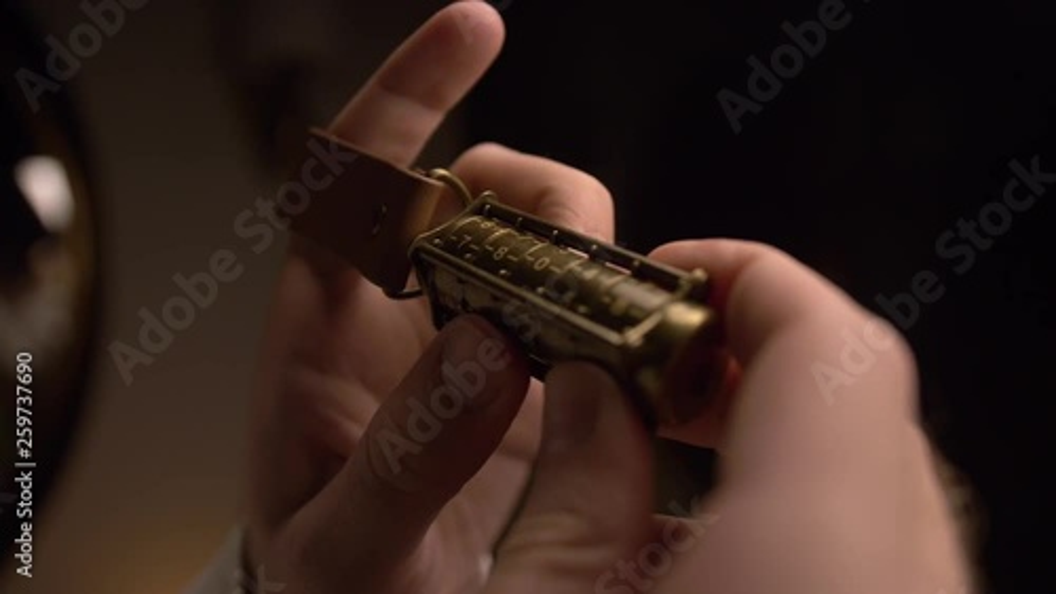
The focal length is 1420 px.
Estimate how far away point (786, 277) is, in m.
0.275
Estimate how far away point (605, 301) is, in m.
0.265
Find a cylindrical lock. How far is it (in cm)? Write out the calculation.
Location: (575, 303)
Endpoints: (423, 235), (723, 370)
Span in pixels = sqrt((723 - 423)^2 + (370 - 235)^2) = 329 px
Real span: about 6.3 cm
Depth = focal length * real span / span in pixels = 1420 * 6.3 / 329 = 27.2 cm
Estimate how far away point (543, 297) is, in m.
0.273
